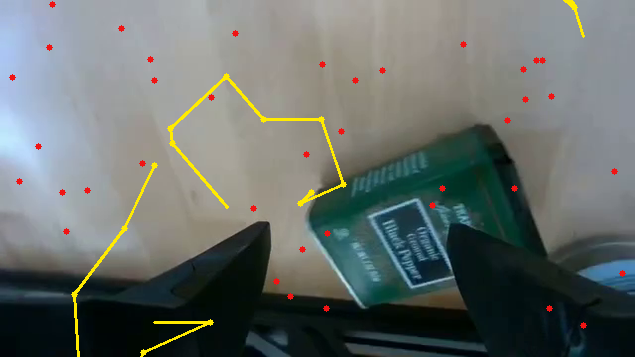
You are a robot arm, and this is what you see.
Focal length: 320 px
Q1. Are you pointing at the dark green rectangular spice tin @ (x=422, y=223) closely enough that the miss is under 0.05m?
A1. Yes

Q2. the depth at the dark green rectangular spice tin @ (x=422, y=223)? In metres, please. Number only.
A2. 0.121

